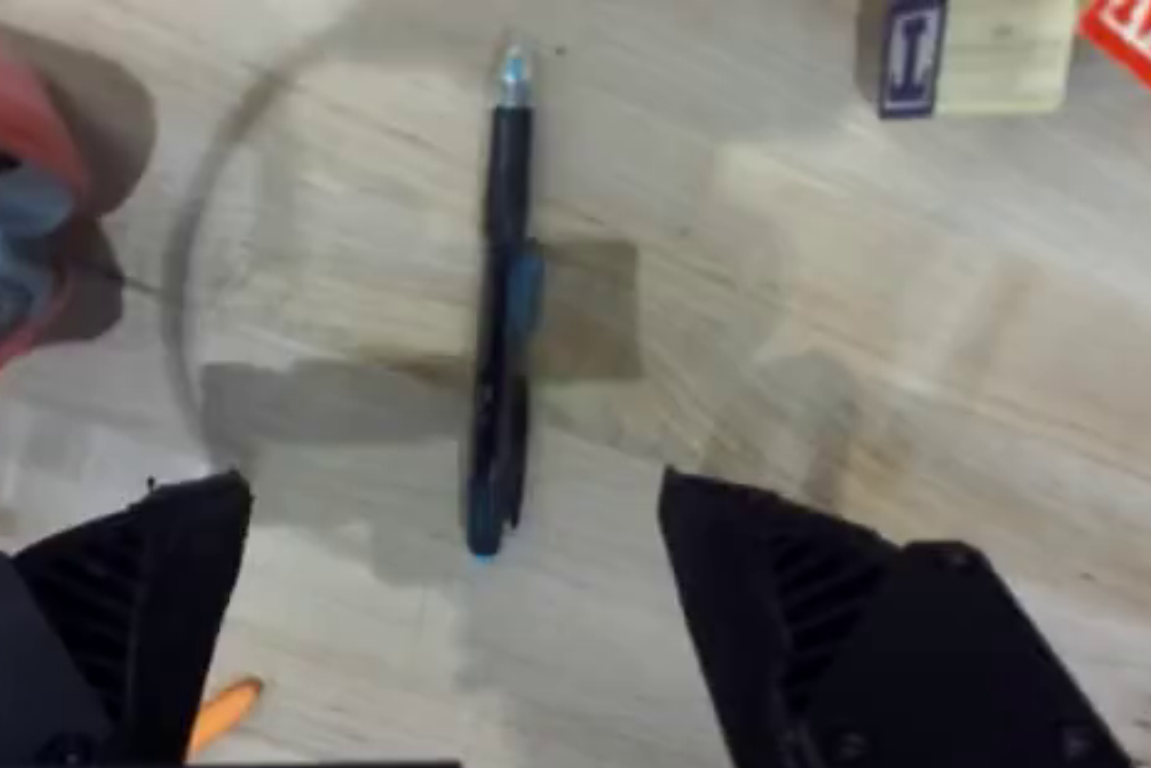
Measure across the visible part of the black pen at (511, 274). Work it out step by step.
Real size ≈ 14.2 cm
Edge pixels: (494, 555), (525, 47)
Size in the image = √((525 − 494)² + (555 − 47)²) = 509 px
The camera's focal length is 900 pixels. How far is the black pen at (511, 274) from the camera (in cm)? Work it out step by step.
Depth = focal length × real size ÷ size in the image = 900 × 14.2 ÷ 509 = 25.1 cm
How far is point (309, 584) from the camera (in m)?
0.284
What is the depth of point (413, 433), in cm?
26.8
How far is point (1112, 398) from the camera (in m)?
0.265
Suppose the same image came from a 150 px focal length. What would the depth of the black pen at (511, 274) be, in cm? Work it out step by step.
Depth = focal length × real size ÷ size in the image = 150 × 14.2 ÷ 509 = 4.2 cm
